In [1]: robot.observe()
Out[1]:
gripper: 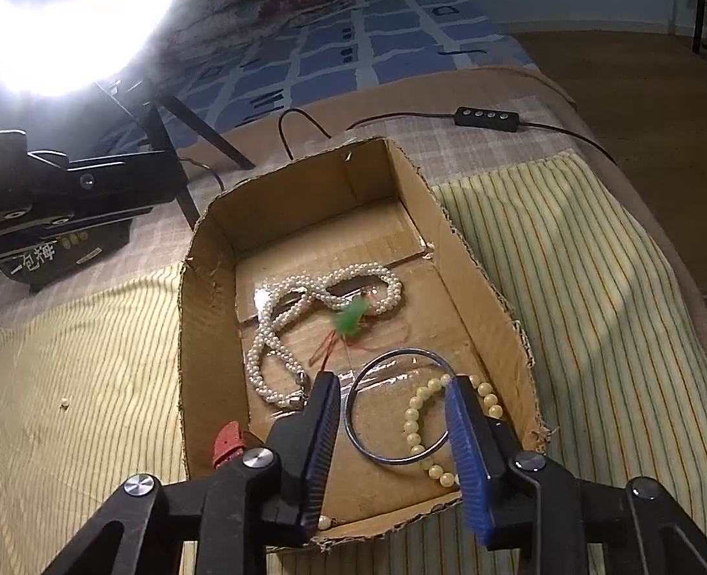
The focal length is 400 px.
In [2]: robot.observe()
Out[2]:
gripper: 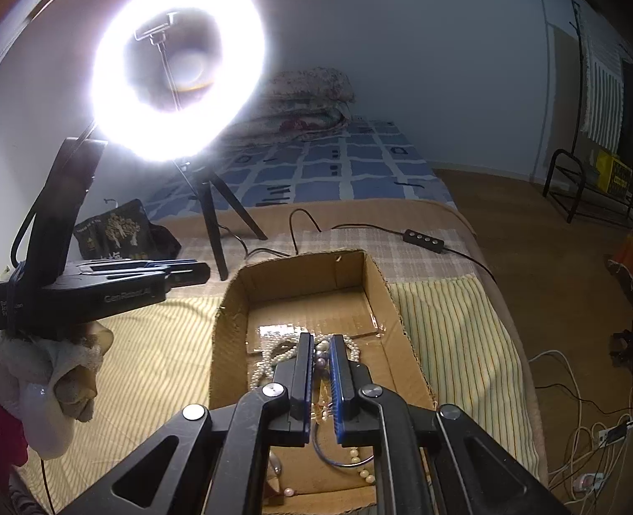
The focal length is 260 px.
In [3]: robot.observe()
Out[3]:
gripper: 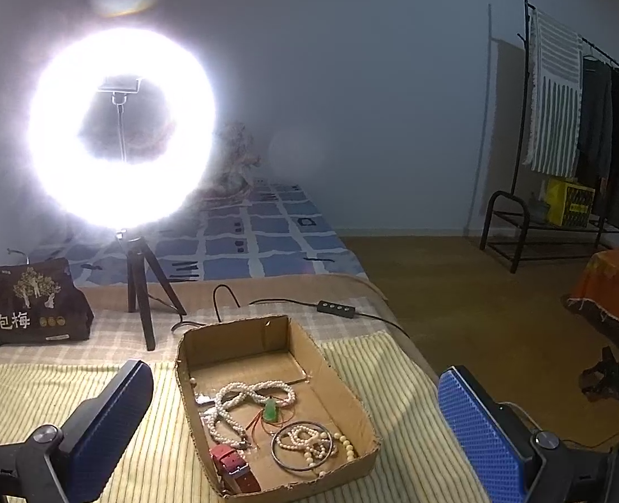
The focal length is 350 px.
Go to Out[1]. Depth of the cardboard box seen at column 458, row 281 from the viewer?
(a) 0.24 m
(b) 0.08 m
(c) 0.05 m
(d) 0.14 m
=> a
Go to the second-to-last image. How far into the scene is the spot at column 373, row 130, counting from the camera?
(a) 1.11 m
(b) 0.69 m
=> a
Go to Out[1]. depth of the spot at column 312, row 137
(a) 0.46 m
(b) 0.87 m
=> a
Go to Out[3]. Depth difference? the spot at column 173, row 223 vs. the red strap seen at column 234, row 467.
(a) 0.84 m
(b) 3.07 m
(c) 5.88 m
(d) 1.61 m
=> a
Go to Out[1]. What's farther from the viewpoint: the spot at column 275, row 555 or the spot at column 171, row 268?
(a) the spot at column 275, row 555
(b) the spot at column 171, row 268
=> b
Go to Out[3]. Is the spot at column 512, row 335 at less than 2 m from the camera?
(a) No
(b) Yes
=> b
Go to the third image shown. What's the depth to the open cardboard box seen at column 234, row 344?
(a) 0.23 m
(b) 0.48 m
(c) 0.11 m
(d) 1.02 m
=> b
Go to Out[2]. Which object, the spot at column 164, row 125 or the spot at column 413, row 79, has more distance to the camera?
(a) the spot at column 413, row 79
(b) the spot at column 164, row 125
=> a
